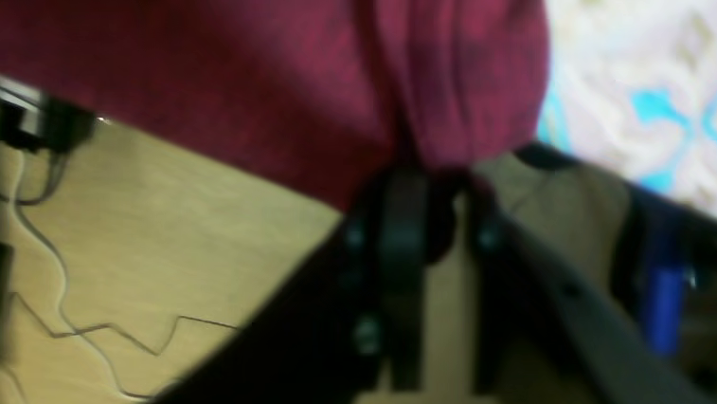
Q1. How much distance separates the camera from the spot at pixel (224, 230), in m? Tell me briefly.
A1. Looking through the camera, the spot at pixel (224, 230) is about 0.978 m away.

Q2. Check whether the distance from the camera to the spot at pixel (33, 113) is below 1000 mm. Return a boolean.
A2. true

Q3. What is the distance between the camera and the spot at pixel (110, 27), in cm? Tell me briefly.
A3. From where the picture was taken, the spot at pixel (110, 27) is about 13.6 cm away.

